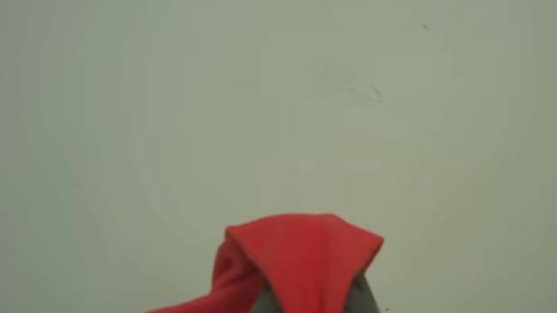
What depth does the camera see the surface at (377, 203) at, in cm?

Approximately 48.2 cm

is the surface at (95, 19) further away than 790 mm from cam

No

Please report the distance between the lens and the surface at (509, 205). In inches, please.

Approximately 19.5 in

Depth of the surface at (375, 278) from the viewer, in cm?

Approximately 48.6 cm

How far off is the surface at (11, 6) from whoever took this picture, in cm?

Approximately 43.5 cm

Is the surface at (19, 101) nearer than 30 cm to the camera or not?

No

